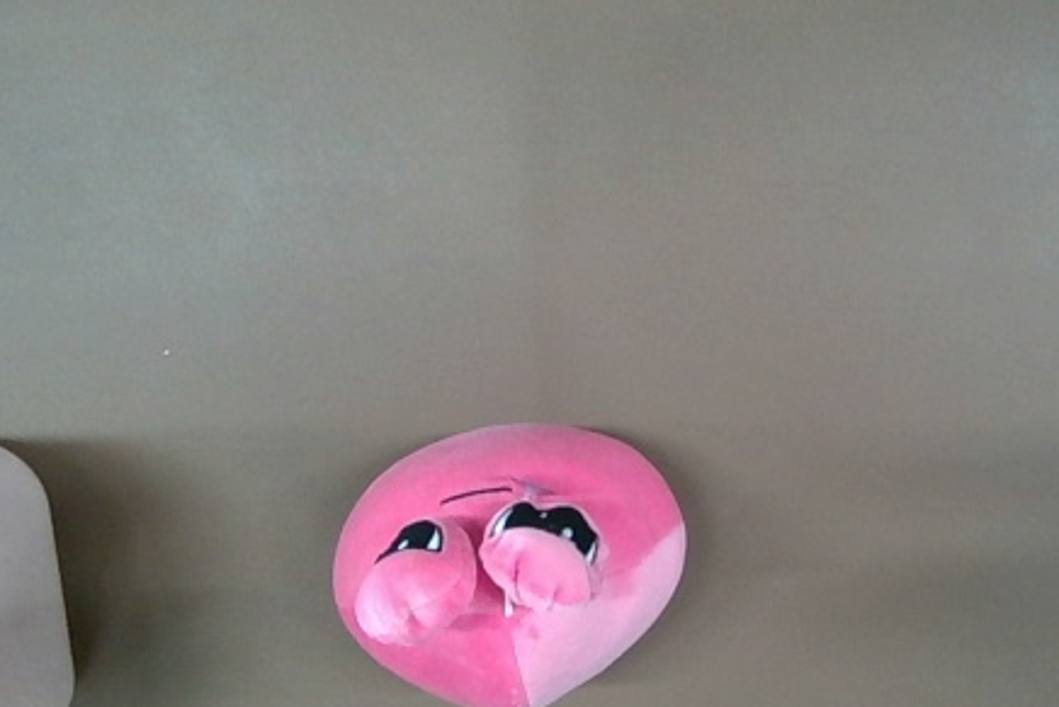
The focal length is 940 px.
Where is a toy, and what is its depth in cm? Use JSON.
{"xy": [508, 560], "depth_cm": 39.7}
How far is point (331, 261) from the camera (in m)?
0.553
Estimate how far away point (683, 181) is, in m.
0.545
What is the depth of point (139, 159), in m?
0.543
